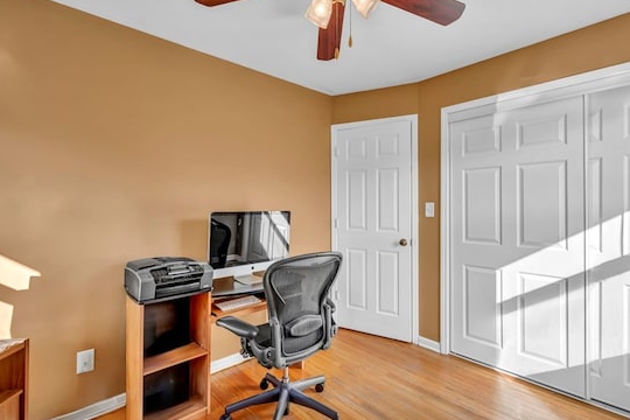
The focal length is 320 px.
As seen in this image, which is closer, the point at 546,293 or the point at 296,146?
the point at 546,293

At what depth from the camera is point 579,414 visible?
1912mm

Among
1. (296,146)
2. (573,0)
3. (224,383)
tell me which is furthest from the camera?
(296,146)

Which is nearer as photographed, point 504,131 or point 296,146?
point 504,131

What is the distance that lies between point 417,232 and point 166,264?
2066 mm

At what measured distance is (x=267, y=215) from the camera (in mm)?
2510

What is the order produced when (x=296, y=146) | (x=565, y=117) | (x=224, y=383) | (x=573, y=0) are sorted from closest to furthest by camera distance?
1. (x=573, y=0)
2. (x=565, y=117)
3. (x=224, y=383)
4. (x=296, y=146)

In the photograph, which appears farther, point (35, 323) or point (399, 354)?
point (399, 354)

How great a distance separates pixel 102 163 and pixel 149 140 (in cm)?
32

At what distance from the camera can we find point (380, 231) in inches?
123

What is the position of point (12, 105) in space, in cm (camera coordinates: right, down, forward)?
(-159, -55, 180)

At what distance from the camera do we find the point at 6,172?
1791mm

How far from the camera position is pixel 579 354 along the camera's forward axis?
6.70ft

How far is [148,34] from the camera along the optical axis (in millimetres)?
2227

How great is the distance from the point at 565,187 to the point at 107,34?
10.2ft

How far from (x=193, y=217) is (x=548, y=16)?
105 inches

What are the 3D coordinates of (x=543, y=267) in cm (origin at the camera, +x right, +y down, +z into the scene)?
(161, 40, 219)

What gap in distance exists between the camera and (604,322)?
194 centimetres

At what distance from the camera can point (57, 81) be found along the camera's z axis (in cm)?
192

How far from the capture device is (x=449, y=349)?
2.73m

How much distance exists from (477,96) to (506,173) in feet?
2.16

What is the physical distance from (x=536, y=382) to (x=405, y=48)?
257 cm

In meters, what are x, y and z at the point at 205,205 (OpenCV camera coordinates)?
(-0.82, -0.03, 2.52)
